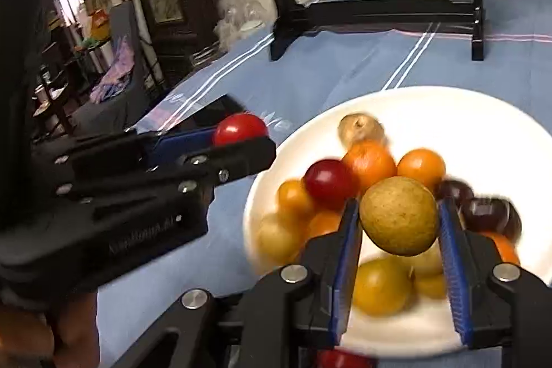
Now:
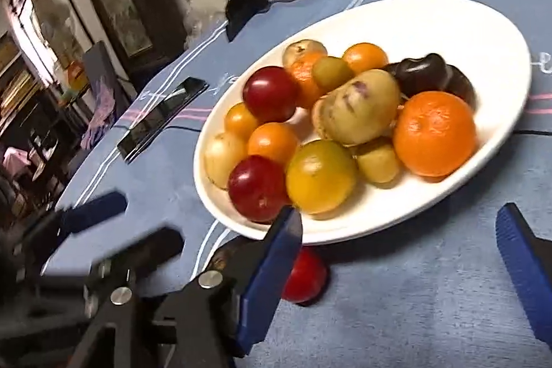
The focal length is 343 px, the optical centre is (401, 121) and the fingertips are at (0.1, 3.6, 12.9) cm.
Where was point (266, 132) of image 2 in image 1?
[325, 224]
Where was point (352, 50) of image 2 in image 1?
[413, 155]
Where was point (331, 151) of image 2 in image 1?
[392, 270]
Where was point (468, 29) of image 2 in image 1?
[522, 149]
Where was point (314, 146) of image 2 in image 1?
[377, 265]
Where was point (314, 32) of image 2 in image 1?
[371, 103]
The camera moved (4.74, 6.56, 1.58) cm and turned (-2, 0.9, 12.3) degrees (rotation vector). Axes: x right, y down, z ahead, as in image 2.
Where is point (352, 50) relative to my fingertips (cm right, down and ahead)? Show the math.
Same point in image 1: (413, 155)
Lens distortion: small
Without the rotation = (413, 155) rotated by (2, -0.9, -12.3) degrees = (413, 140)
Shift in y = 140 - 50 = 90 px
Pixels from centre = 140 - 121 = 19 px
Depth = (focal length × move down - pixels from centre × move ahead) / shift = (343 × 6.56 - 19 × 1.58) / 90 = (2250.08 - 30.02) / 90 = 2220.06 / 90 = 24.7 cm
Right of the camera ≈ -3.6 cm
Down from the camera ≈ -5.3 cm
Offset = (right, down, depth) - fingertips = (-3.6, -5.3, 24.7) - (0.1, 3.6, 12.9) = (-3.7, -8.9, 11.8) cm
Would closing now pinch that exact spot? no
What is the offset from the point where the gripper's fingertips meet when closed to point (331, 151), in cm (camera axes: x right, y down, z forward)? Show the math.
Same point in image 1: (392, 270)
Lens distortion: too large to triangulate
Depth by eye ≈ 17.6 cm
Right of the camera = (x - centre x) × depth / focal length = (331 - 401) × 17.6 / 343 = -3.6 cm
Down from the camera = (y - centre y) × depth / focal length = (151 - 121) × 17.6 / 343 = 1.5 cm
Offset = (right, down, depth) - fingertips = (-3.6, 1.5, 17.6) - (0.1, 3.6, 12.9) = (-3.7, -2.1, 4.7) cm
Would closing now pinch that exact spot? no
